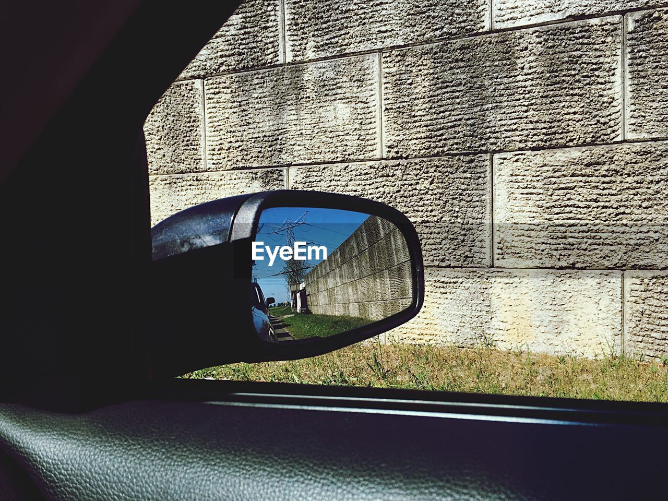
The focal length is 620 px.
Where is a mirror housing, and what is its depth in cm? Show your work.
Location: (226, 276)
Edges: (150, 307), (418, 240)
Apparent size = √((418 - 150)² + (307 - 240)²) = 276 px
True size ≈ 22.2 cm
Depth = focal length · true size / apparent size = 620 · 22.2 / 276 = 49.9 cm
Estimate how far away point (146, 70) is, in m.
0.48
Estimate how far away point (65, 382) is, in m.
0.49
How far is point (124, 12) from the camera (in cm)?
45.4
